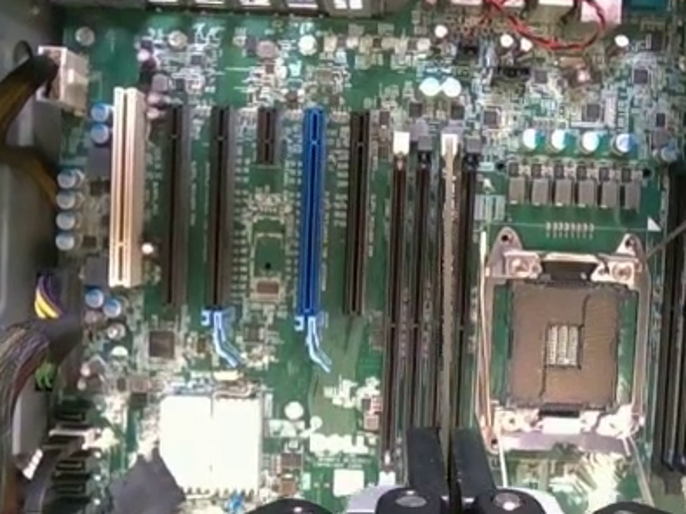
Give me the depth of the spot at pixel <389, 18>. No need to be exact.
~30 cm.
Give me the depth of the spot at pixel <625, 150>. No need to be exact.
~29 cm.
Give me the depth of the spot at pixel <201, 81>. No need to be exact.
~31 cm.
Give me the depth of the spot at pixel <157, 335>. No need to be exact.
~31 cm.
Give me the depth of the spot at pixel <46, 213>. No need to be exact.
~31 cm.
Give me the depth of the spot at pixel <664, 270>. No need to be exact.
~30 cm.
